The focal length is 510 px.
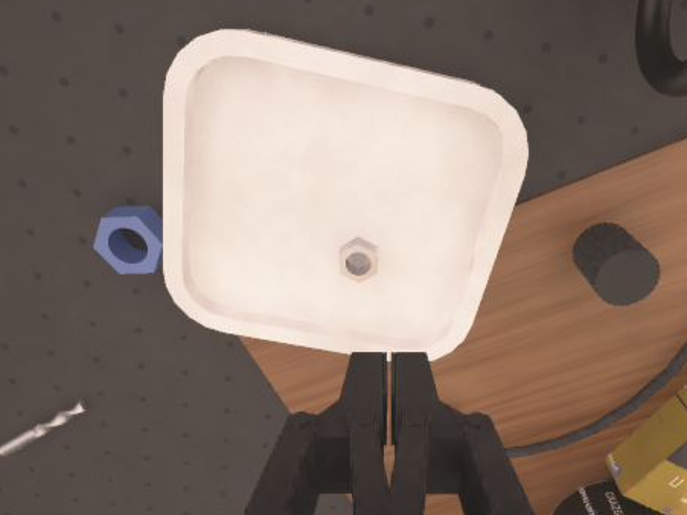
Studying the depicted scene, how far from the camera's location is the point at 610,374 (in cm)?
24.6

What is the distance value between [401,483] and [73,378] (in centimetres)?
22.8

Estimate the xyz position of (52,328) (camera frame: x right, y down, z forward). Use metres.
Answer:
(-0.142, 0.036, 0.260)

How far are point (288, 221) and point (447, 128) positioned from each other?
0.248 feet

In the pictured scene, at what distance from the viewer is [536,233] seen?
0.218m

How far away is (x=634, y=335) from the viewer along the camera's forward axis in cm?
23.5

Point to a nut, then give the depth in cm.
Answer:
[358,271], 22.3 cm

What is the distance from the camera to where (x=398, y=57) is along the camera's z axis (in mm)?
196

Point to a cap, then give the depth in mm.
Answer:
(616, 264), 190 mm

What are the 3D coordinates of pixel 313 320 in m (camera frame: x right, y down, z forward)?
(-0.014, 0.030, 0.241)

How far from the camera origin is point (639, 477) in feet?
0.794

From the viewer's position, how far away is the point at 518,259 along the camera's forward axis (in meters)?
0.224

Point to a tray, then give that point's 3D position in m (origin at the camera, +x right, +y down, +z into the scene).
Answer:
(328, 180), at (-0.006, -0.031, 0.212)

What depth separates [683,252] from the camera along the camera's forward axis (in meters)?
0.216

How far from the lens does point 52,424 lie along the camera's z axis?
0.279 meters
